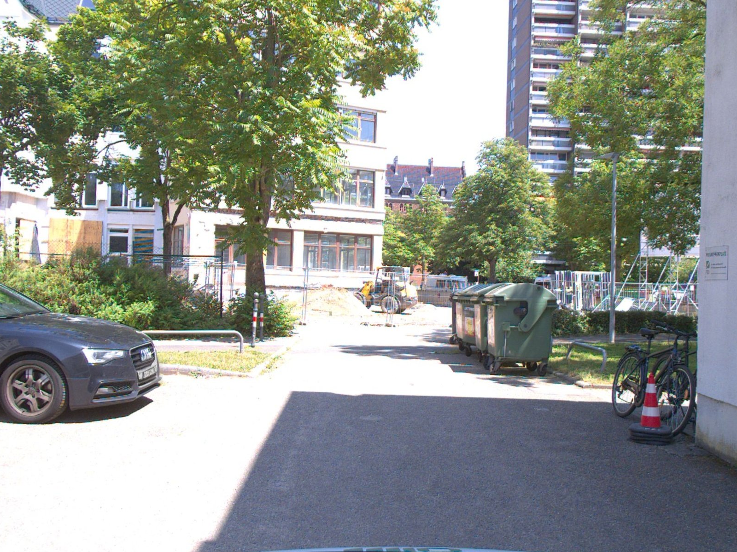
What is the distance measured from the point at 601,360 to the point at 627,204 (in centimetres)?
1206

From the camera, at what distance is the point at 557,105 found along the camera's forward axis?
1905 cm

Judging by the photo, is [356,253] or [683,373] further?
[356,253]

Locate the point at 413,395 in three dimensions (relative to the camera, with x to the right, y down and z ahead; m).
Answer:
(0.57, 1.44, 9.45)

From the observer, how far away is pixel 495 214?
193ft

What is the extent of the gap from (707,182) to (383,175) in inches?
1740

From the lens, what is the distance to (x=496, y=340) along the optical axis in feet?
39.9

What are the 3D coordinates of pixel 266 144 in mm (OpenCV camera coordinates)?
(-2213, -2732, 16107)

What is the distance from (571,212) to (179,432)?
17964 mm

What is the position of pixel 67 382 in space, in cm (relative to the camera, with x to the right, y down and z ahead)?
(-289, 98, 712)

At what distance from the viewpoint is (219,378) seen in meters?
10.5

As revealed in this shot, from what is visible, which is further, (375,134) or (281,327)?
(375,134)

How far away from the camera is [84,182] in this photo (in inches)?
1122

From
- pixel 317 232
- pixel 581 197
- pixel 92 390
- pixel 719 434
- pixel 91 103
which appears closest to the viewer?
pixel 719 434

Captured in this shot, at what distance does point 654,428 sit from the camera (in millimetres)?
7082

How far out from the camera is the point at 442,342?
20193 mm

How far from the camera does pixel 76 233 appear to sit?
162 ft

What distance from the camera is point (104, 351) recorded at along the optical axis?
731 centimetres

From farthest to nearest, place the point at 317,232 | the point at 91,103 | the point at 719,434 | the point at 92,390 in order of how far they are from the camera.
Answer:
the point at 317,232 → the point at 91,103 → the point at 92,390 → the point at 719,434

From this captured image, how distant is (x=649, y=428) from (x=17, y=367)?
604 cm

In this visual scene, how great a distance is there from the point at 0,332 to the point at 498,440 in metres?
4.83

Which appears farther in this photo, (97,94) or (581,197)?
(581,197)

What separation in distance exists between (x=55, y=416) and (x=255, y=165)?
9.87 meters
